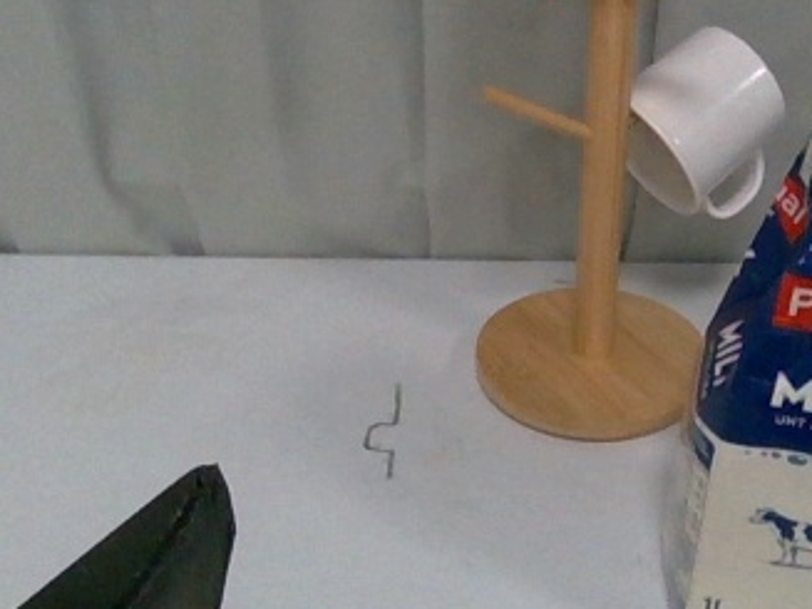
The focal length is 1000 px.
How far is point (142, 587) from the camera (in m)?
0.080
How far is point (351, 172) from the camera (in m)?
0.591
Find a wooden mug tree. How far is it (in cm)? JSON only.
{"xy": [584, 364], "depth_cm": 52.6}
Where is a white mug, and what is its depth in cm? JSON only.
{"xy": [706, 105], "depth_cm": 46.9}
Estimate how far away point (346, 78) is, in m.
0.551
